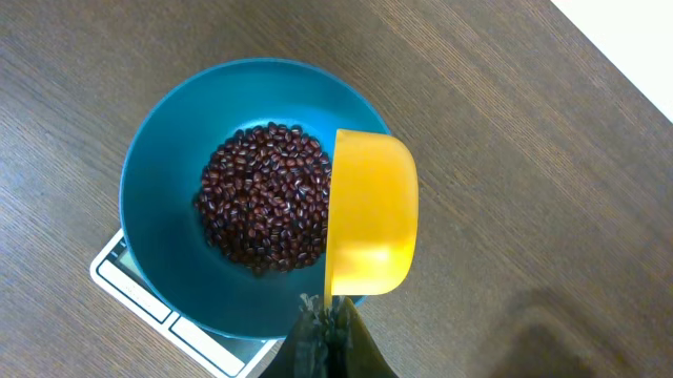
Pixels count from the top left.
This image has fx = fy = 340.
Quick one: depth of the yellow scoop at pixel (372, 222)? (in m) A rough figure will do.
0.09 meters
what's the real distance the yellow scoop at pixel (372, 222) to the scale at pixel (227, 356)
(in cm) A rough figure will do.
24 centimeters
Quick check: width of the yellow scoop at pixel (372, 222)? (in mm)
25 millimeters
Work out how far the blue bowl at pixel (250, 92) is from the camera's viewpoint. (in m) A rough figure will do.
0.23 meters
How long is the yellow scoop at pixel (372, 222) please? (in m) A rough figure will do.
0.05 meters
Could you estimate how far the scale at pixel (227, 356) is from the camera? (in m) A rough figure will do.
0.28 meters
